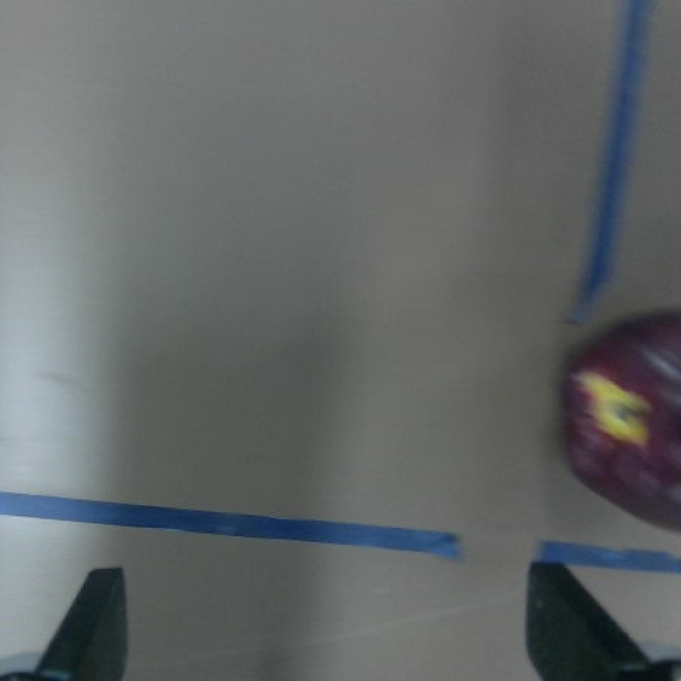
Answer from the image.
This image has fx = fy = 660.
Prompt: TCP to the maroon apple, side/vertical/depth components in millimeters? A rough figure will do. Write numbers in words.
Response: Right one hundred thirty-eight millimetres, up thirty-one millimetres and forward one hundred seven millimetres.

